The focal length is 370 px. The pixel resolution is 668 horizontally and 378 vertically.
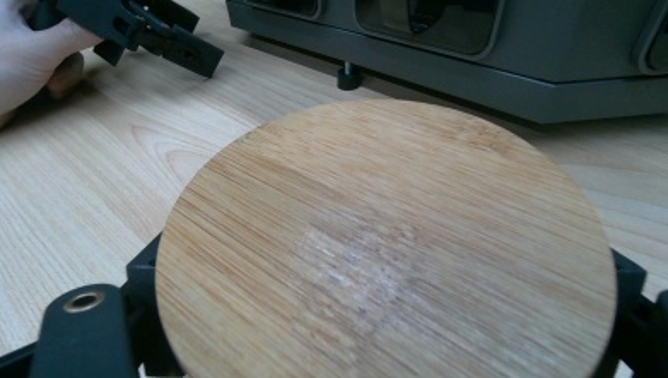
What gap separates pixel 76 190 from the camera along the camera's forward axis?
20.2 centimetres

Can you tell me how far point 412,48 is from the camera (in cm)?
20.4

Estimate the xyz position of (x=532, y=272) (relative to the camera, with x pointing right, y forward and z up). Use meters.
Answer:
(0.033, 0.062, -0.014)

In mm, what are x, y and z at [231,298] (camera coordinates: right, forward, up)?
(-17, 62, -18)

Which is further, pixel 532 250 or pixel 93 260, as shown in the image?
pixel 93 260

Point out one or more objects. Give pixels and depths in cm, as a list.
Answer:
- round bamboo lid (388, 243): 6.7 cm
- grey angular rack (523, 64): 17.0 cm

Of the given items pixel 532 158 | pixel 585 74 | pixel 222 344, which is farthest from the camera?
pixel 585 74

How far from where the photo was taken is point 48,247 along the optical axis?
0.571 feet

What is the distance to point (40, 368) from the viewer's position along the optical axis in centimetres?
5.4

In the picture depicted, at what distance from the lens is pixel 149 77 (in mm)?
293

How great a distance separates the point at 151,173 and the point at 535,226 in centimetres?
19.8

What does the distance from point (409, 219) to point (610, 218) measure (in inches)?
5.55

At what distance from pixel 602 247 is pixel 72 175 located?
0.812 feet

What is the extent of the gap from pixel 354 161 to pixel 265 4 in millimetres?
223

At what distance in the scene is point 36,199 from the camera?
19.9 centimetres

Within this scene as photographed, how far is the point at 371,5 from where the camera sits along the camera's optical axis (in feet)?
0.664

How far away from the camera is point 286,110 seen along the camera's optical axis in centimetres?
24.4

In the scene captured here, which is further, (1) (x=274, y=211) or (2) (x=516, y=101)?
(2) (x=516, y=101)
